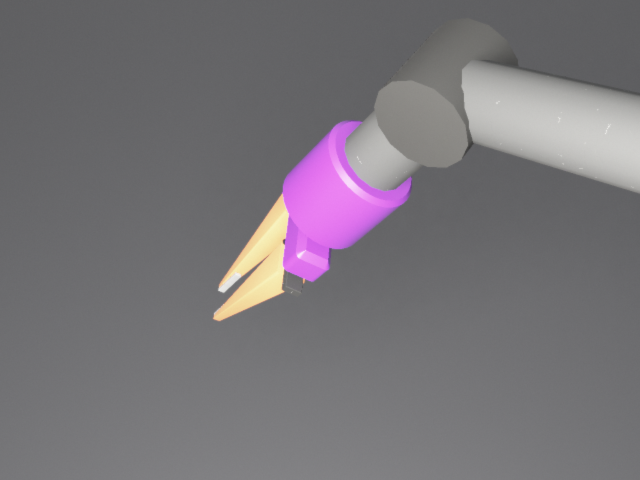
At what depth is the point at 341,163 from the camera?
0.515 meters

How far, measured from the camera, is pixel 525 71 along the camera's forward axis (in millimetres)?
440

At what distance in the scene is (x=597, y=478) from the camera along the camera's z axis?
2.756ft

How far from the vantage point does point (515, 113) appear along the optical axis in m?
0.429

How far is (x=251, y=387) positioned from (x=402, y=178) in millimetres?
466

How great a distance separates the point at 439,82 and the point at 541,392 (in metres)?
0.542

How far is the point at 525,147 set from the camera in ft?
1.418

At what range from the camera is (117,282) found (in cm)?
102.4

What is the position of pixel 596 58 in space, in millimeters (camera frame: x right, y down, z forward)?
(399, -262, 1251)

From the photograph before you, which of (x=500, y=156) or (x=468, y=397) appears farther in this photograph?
(x=500, y=156)

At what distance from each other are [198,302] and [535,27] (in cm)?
68.0

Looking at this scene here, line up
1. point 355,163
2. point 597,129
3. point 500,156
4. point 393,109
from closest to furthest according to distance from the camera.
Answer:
point 597,129
point 393,109
point 355,163
point 500,156

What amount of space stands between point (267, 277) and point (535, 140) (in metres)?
0.225

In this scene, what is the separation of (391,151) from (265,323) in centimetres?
51.1

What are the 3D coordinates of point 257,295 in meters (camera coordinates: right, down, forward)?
(-0.044, 0.039, 0.609)

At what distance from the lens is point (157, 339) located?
969 mm

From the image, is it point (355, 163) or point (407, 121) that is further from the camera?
point (355, 163)

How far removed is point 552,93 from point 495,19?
95.5 cm

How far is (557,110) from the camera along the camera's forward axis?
1.354 ft

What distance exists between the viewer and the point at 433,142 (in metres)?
0.473

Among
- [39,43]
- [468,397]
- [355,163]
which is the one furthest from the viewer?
[39,43]

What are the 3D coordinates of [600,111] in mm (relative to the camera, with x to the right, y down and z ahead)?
(129, -59, 399)

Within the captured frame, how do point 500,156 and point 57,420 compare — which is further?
point 500,156
